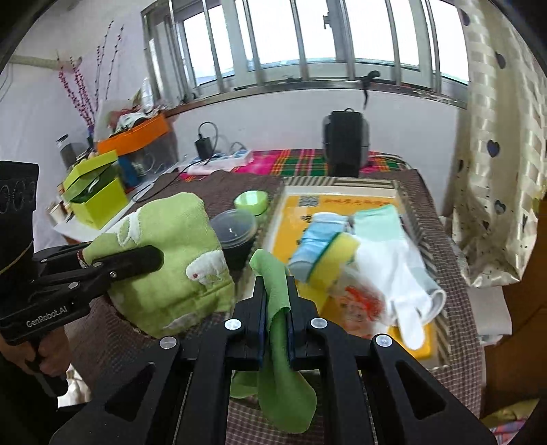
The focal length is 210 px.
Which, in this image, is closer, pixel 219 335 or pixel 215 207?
pixel 219 335

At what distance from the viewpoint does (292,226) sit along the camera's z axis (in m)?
0.34

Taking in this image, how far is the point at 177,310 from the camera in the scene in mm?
148

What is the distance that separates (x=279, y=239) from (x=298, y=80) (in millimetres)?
517

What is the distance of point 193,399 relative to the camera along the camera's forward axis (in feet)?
0.14

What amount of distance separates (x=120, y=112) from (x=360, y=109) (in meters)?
0.81

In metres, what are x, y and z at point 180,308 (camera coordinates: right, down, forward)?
(-0.074, 0.064, 0.149)

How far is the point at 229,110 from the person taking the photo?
2.025 ft

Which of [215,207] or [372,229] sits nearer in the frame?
[372,229]

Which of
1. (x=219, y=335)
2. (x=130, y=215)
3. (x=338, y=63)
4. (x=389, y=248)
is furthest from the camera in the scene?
(x=338, y=63)

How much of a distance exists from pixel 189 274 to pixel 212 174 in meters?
0.45

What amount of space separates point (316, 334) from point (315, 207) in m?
0.31

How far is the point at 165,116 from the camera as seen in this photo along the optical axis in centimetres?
67.8

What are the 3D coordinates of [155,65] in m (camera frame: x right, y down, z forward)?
(-0.461, -0.648, 0.544)

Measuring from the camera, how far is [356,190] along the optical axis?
372 mm

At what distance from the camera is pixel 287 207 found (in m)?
0.38

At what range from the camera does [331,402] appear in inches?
1.69
